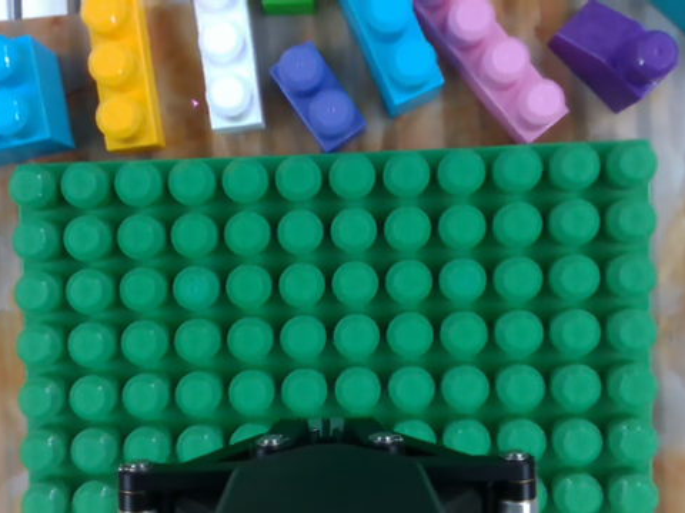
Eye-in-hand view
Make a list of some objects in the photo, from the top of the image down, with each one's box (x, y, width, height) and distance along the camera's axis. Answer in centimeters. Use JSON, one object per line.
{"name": "blue toy block", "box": [340, 0, 104, 117], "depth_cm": 36.1}
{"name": "purple toy block", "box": [549, 0, 129, 113], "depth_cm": 36.8}
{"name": "yellow toy block", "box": [81, 0, 83, 152], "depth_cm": 38.4}
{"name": "pink toy block", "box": [414, 0, 154, 142], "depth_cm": 37.4}
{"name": "white toy block", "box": [194, 0, 71, 134], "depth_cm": 38.3}
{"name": "purple toy block", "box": [270, 43, 95, 109], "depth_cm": 38.0}
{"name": "green building block baseplate", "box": [9, 141, 649, 372], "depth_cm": 38.8}

